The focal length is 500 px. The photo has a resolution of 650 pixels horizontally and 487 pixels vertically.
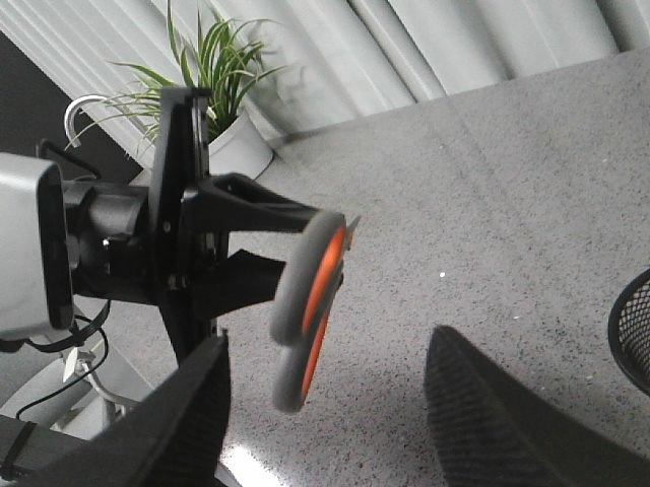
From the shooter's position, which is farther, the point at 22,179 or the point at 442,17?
the point at 442,17

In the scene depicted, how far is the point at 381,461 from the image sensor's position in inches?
15.37

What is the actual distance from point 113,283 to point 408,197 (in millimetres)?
452

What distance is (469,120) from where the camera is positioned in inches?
27.19

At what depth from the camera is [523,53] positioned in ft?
2.281

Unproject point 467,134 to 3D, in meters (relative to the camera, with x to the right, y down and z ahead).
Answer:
(0.185, -0.132, 0.667)

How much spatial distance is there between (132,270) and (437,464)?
25.3 centimetres

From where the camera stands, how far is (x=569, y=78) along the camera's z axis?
60.5cm

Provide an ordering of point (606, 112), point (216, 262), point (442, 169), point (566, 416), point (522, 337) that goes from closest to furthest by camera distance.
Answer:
point (566, 416) → point (216, 262) → point (522, 337) → point (606, 112) → point (442, 169)

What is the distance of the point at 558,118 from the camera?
0.564 m

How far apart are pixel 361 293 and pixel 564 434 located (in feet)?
1.614

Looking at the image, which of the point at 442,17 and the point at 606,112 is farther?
the point at 442,17

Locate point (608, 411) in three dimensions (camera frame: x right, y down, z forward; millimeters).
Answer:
(173, 110, 310)

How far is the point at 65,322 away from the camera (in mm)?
218

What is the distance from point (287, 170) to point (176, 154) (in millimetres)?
803

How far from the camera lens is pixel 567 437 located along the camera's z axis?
0.228 feet

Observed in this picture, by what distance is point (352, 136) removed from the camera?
937 mm

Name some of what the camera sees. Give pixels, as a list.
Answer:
- potted green plant (218, 101)
